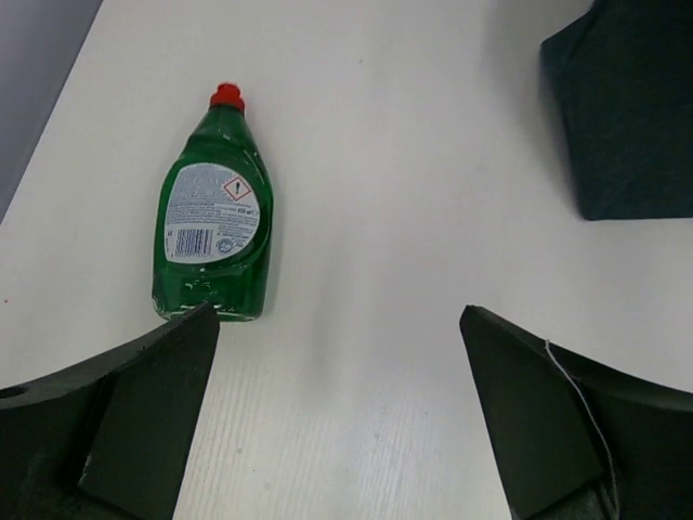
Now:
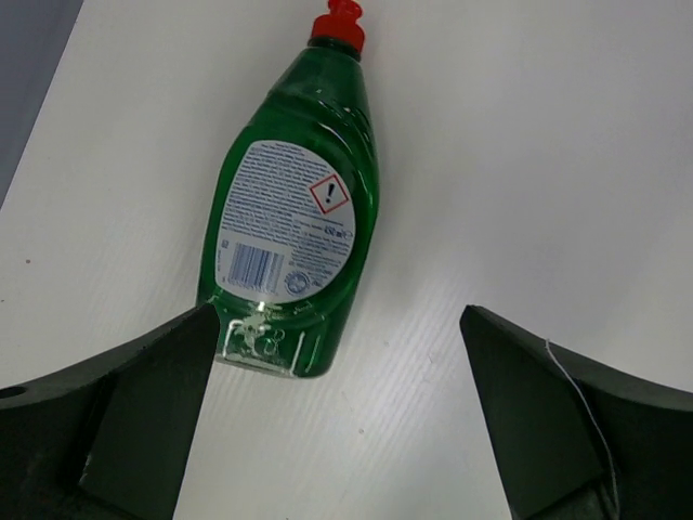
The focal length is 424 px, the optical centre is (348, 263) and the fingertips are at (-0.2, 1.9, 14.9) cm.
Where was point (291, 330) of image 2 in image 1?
[226, 279]
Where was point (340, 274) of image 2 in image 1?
[254, 237]
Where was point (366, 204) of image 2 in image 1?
[263, 192]
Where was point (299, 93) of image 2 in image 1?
[207, 133]
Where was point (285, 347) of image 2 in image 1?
[223, 291]
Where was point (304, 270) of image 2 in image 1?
[228, 237]
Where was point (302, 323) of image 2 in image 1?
[233, 272]
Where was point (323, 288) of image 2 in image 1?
[244, 247]
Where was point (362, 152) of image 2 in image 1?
[254, 162]
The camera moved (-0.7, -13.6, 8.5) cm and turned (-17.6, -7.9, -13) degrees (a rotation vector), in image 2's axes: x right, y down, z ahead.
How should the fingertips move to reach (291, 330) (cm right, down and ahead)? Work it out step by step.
In image 1: (226, 279)
Lens distortion: small
With the camera's turn undone = (226, 279) rotated by (17.6, 7.9, 13) degrees = (298, 126)
Disparity in y = 126 − 330 = -204 px
Pixels from centre = 126 − 263 = -137 px
Depth = (focal length × move down − pixels from centre × move ahead) / disparity = (424 × (-13.6) − (-137) × 8.5) / (-204) = (-5766.4 − (-1164.5)) / (-204) = -4601.9 / (-204) = 22.6 cm
Right of the camera = (x − centre x) × depth / focal length = (291 − 348) × 22.6 / 424 = -3.0 cm
Down from the camera = (y − centre y) × depth / focal length = (330 − 263) × 22.6 / 424 = 3.6 cm
Offset = (right, down, depth) − fingertips = (-3.0, 3.6, 22.6) − (-0.2, 1.9, 14.9) = (-2.8, 1.7, 7.7) cm
Between the fingers? no
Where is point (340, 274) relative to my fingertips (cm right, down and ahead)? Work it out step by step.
In image 1: (254, 237)
Lens distortion: small
With the camera's turn undone = (254, 237) rotated by (17.6, 7.9, 13) degrees = (333, 87)
Disparity in y = 87 − 274 = -187 px
Pixels from centre = 87 − 263 = -176 px
Depth = (focal length × move down − pixels from centre × move ahead) / disparity = (424 × (-13.6) − (-176) × 8.5) / (-187) = (-5766.4 − (-1496)) / (-187) = -4270.4 / (-187) = 22.8 cm
Right of the camera = (x − centre x) × depth / focal length = (340 − 348) × 22.8 / 424 = -0.4 cm
Down from the camera = (y − centre y) × depth / focal length = (274 − 263) × 22.8 / 424 = 0.6 cm
Offset = (right, down, depth) − fingertips = (-0.4, 0.6, 22.8) − (-0.2, 1.9, 14.9) = (-0.2, -1.3, 7.9) cm
Between the fingers? no
